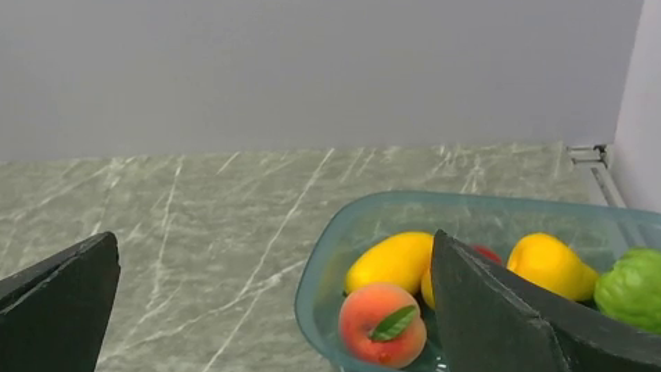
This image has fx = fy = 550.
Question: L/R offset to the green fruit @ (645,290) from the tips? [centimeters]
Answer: Best guess: 30.3 centimeters to the right.

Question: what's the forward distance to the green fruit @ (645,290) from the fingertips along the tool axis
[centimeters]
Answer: Estimated 14.1 centimeters.

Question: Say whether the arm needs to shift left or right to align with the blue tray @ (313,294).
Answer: Should be right.

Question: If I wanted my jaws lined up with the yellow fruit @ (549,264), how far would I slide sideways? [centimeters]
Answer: Probably 24.1 centimeters to the right.

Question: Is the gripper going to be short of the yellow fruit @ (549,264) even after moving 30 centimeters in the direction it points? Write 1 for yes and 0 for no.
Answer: 0

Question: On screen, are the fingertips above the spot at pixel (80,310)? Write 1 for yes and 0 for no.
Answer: 1.

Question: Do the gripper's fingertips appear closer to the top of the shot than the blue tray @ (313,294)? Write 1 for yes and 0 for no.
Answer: 1.

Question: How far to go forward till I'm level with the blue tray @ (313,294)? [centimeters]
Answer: 15.0 centimeters in the pointing direction.

